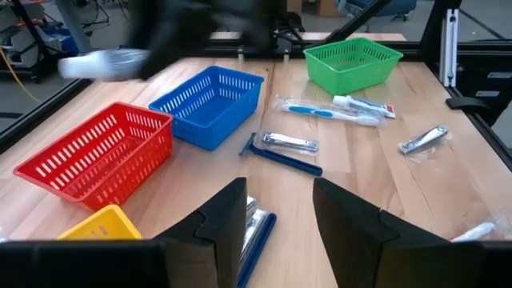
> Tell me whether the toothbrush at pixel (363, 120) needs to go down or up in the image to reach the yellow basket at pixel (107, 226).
down
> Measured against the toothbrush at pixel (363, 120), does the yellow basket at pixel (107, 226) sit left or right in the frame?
left
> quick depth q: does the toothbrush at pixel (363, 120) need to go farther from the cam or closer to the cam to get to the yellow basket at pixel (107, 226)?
closer
